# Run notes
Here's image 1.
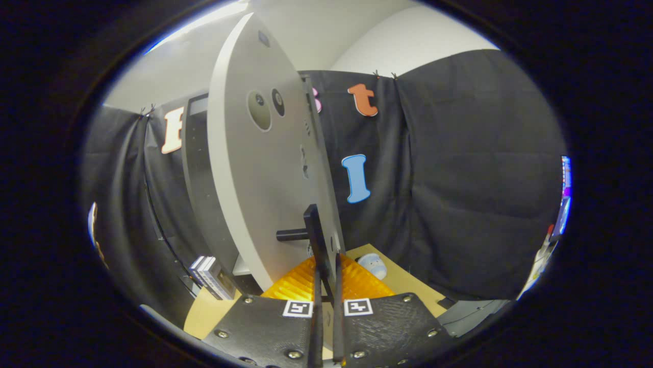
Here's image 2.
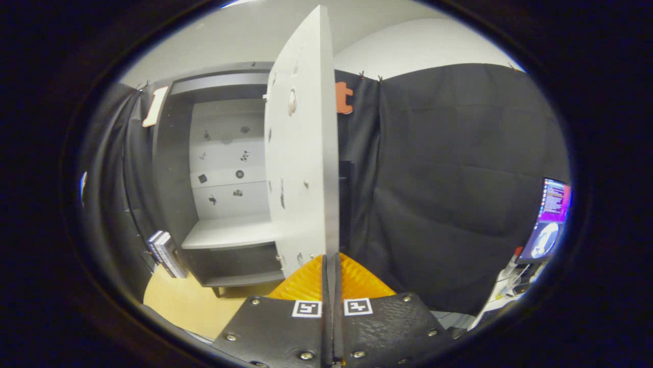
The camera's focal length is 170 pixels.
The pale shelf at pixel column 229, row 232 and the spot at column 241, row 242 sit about 9.4 cm from each other.
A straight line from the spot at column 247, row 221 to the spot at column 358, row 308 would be 64.8 cm long.
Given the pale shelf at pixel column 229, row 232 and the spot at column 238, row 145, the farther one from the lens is the spot at column 238, row 145.
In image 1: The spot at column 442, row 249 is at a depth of 86.6 cm.
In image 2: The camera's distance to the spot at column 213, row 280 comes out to 41.8 cm.
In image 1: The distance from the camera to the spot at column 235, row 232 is 10.0 cm.
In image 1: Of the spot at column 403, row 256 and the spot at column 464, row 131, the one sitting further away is the spot at column 403, row 256.
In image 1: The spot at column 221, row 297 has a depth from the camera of 49.4 cm.
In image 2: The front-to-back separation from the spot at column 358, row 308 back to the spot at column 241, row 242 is 37.0 cm.
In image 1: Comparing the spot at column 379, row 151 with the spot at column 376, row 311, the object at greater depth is the spot at column 379, row 151.
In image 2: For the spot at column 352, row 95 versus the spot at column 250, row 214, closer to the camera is the spot at column 250, row 214.
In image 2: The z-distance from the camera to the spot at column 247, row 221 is 60.8 cm.
